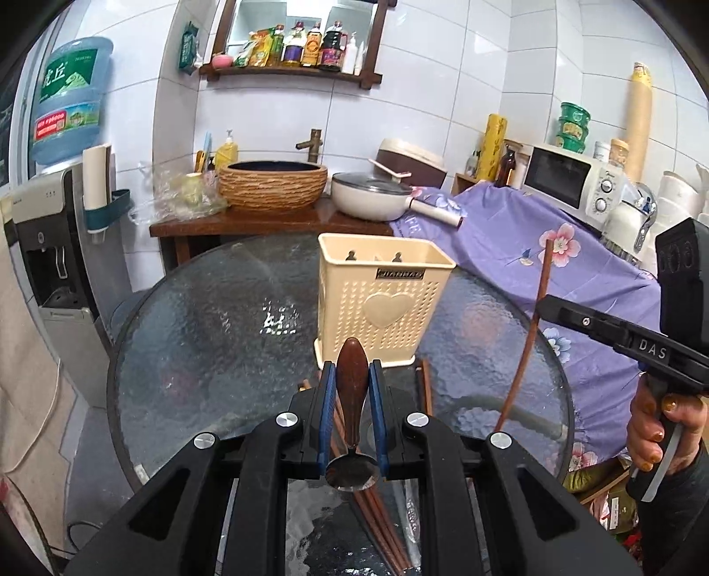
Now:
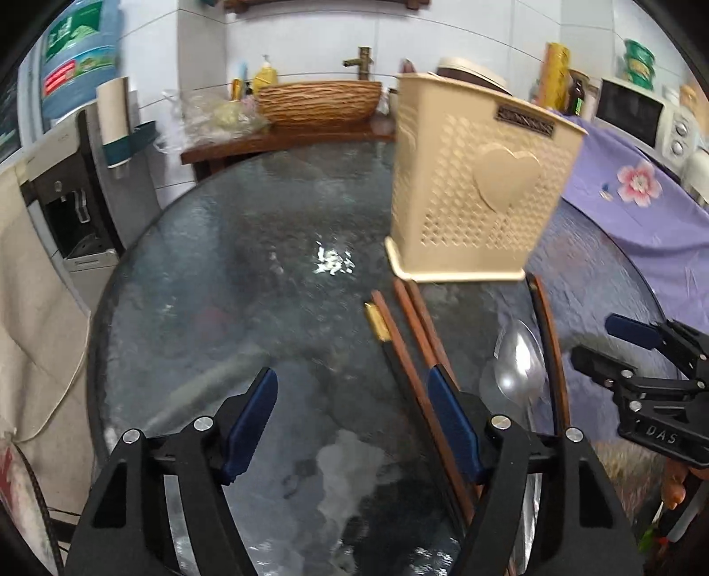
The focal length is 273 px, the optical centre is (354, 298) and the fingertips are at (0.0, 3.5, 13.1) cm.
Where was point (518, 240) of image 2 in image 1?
[403, 341]
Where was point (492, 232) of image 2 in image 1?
[382, 340]
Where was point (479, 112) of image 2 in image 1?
[365, 276]
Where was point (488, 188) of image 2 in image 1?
[374, 317]
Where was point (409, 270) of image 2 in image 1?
[327, 363]
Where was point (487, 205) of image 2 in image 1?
[375, 326]
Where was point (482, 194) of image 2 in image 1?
[370, 321]
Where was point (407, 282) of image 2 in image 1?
[323, 371]
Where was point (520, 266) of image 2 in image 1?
[410, 354]
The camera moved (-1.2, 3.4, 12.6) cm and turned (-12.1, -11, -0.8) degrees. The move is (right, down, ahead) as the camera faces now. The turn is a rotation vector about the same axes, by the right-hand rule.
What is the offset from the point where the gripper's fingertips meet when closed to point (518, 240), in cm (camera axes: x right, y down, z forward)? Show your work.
In image 1: (403, 341)
Lens distortion: too large to triangulate
Depth by eye ≈ 19.4 cm
Right of the camera ≈ 13.8 cm
Down from the camera ≈ -4.8 cm
From the fingertips = (right, down, depth) − fingertips = (13.8, -4.8, 19.4) − (0.0, 3.5, 13.1) = (13.8, -8.3, 6.3) cm
Between the fingers? no
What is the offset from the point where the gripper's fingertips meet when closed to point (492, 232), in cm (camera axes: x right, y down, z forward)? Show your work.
In image 1: (382, 340)
Lens distortion: too large to triangulate
Depth by eye ≈ 18.7 cm
Right of the camera ≈ 10.7 cm
Down from the camera ≈ -5.1 cm
From the fingertips = (right, down, depth) − fingertips = (10.7, -5.1, 18.7) − (0.0, 3.5, 13.1) = (10.7, -8.6, 5.6) cm
Between the fingers? no
